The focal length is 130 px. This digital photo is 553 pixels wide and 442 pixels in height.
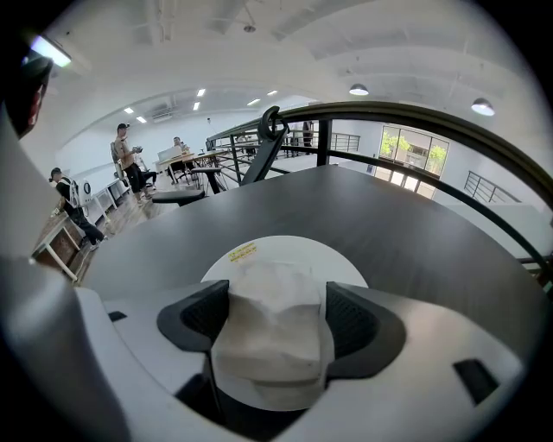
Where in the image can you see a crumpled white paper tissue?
(272, 332)

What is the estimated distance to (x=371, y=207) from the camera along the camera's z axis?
0.23 meters

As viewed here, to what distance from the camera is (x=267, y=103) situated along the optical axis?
201.37 inches

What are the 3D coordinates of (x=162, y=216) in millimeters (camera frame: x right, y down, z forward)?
(-265, -10, 246)

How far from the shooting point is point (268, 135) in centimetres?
56.7

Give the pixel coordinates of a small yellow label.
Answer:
(243, 253)

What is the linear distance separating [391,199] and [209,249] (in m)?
0.39

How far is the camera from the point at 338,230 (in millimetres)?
186

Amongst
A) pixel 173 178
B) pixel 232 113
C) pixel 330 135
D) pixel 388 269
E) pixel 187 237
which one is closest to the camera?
pixel 388 269

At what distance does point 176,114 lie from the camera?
4.27 metres

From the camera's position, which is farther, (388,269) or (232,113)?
(232,113)

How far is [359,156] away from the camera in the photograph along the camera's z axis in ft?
1.61

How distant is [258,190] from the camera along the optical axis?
0.32m

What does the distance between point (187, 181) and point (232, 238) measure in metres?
3.92

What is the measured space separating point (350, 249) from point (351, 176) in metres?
0.33

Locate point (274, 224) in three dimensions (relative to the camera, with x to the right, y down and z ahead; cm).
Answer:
(-0.3, 0.7, 20.4)

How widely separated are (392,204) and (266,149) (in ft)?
1.97

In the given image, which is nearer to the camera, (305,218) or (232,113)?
(305,218)

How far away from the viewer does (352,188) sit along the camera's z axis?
0.30 m
